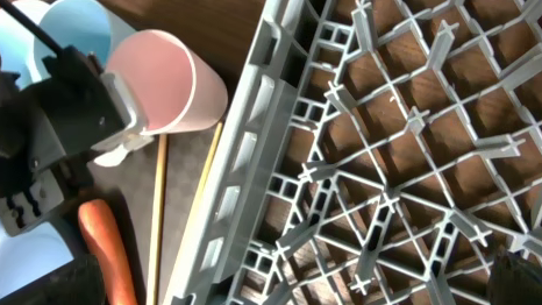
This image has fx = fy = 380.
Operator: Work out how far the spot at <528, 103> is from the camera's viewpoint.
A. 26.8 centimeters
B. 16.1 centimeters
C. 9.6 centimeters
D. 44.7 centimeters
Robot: A
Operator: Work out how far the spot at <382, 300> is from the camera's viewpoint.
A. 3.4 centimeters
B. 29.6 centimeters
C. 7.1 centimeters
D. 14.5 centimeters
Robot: B
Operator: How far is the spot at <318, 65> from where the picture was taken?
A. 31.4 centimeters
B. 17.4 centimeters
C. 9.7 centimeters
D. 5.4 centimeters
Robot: A
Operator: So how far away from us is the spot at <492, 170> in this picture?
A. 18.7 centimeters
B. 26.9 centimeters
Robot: B
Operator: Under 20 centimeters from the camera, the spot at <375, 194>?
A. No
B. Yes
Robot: A
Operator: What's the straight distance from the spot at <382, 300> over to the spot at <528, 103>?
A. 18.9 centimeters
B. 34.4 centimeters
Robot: A
